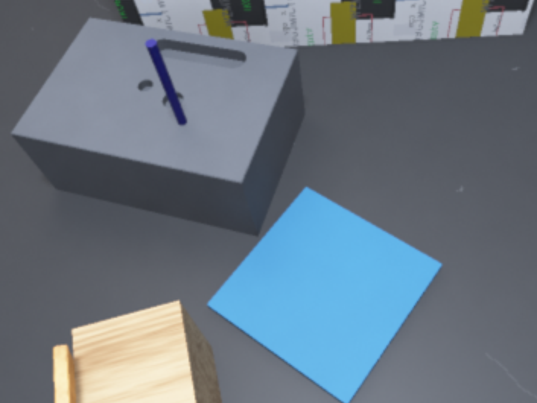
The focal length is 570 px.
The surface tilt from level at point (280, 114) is 90°.
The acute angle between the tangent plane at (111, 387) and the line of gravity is 90°.
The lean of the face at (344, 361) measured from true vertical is 90°.
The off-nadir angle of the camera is 33°.
